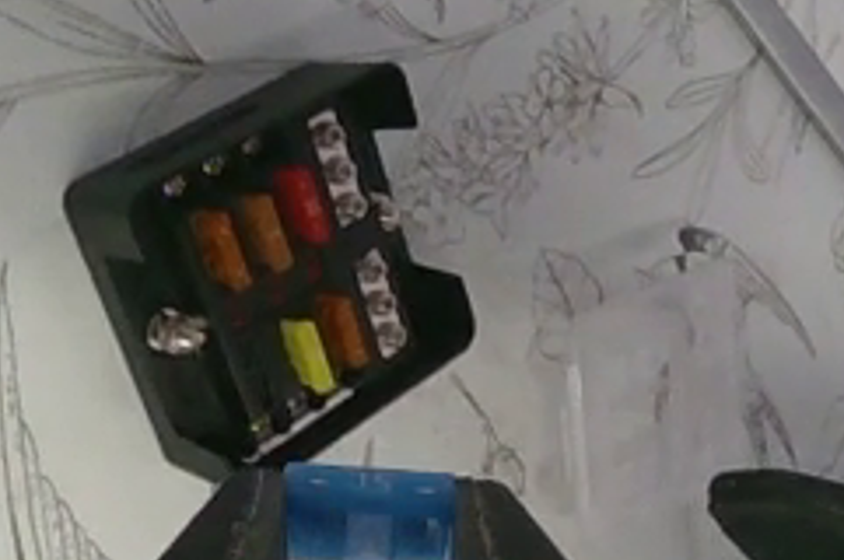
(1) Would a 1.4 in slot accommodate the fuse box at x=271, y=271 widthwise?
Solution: no
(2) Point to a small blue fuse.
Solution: x=365, y=512
